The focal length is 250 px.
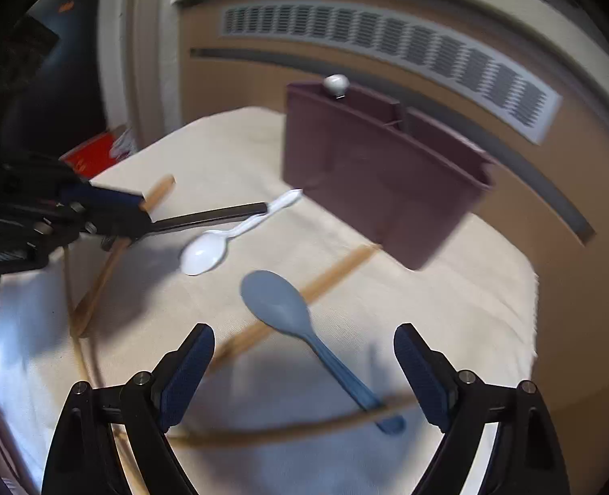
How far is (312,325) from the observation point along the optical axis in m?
0.164

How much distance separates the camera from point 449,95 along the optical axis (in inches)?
8.72

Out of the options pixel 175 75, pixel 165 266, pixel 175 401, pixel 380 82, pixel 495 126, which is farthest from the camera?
pixel 175 75

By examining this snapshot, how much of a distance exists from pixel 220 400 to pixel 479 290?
23.8cm

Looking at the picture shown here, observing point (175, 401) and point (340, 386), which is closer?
point (175, 401)

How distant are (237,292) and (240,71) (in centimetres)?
45.4

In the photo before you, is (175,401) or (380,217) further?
(380,217)

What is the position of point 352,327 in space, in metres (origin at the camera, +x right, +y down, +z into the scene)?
(0.034, 0.056, 0.165)

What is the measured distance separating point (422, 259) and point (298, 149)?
145 mm

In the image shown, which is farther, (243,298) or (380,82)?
(380,82)

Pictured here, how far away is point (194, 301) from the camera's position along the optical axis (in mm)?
164

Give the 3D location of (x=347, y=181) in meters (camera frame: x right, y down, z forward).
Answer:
(0.036, -0.055, 0.198)

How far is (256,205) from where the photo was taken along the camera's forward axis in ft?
0.720

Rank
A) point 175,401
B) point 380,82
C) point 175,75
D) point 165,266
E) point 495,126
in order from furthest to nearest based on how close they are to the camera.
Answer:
1. point 175,75
2. point 380,82
3. point 495,126
4. point 165,266
5. point 175,401

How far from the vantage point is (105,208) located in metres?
0.101

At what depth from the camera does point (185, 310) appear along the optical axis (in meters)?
0.158

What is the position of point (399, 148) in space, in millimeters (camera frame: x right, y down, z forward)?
(64, -67, 149)

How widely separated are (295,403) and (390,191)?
0.527 ft

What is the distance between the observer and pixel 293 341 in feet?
0.508

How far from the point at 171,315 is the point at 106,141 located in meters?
1.952

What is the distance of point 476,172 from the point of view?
17.4 centimetres

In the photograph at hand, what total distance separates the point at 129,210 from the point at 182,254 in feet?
0.252

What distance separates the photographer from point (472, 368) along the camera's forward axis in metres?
0.144
